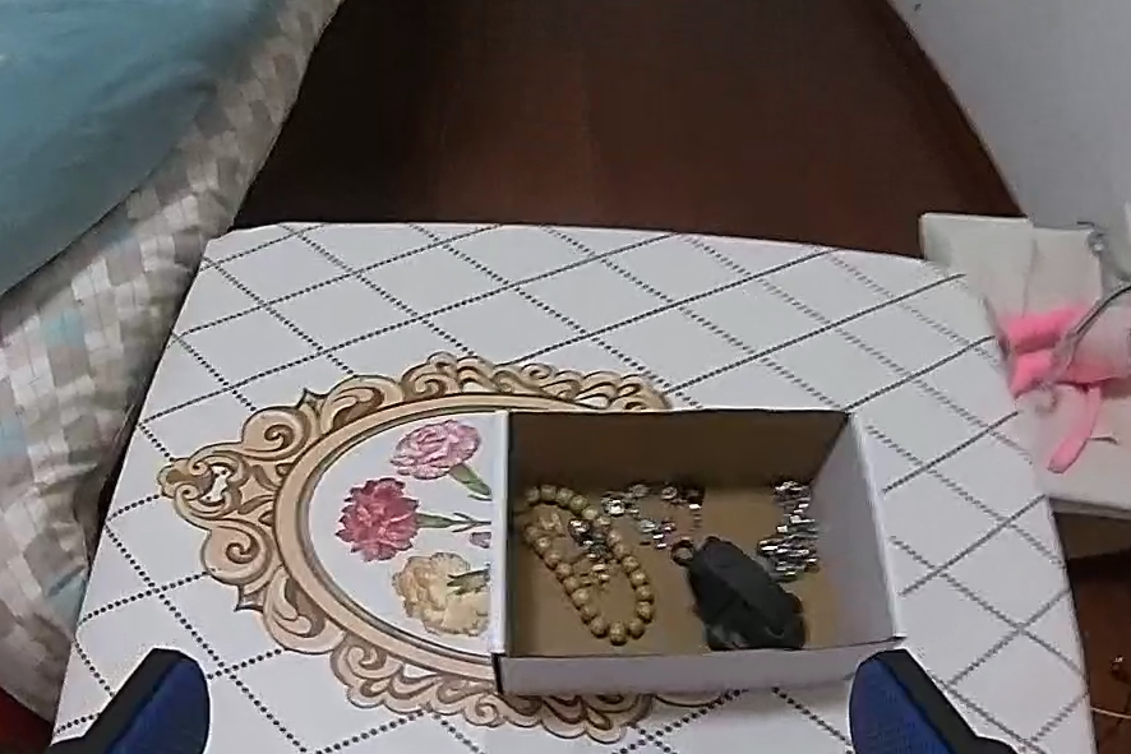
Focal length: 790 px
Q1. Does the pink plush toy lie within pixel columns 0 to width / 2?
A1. No

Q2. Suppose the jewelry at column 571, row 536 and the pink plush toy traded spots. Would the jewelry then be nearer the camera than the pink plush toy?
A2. No

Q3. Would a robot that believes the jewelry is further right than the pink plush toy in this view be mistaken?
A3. Yes

